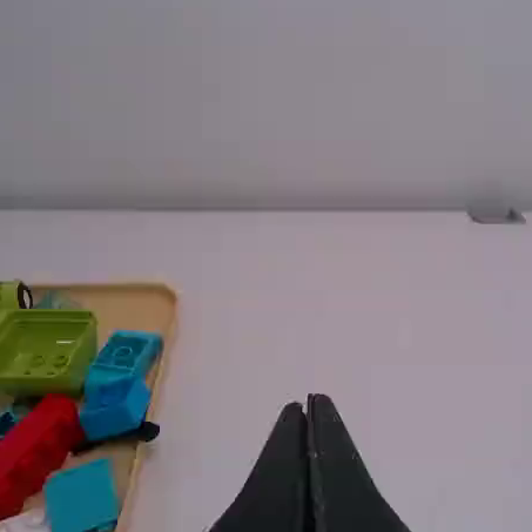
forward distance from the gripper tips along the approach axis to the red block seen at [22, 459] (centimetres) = 10.5
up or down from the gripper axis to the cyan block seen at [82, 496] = down
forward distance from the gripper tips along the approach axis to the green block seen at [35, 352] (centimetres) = 18.7
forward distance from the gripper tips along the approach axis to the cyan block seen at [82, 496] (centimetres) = 9.0
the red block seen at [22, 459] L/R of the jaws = left
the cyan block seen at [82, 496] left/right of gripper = left
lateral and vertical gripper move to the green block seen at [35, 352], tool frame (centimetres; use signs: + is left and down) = 19.1, 12.9
